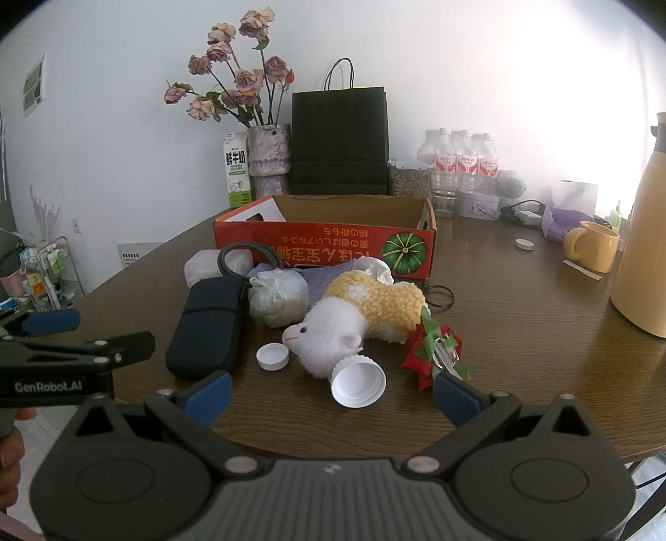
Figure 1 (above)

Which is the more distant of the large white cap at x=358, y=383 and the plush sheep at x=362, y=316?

The plush sheep.

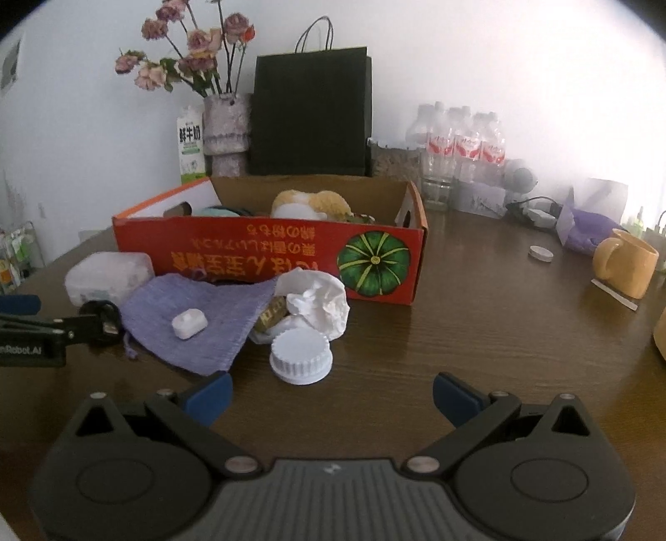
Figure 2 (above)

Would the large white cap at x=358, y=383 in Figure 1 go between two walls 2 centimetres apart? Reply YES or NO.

NO.

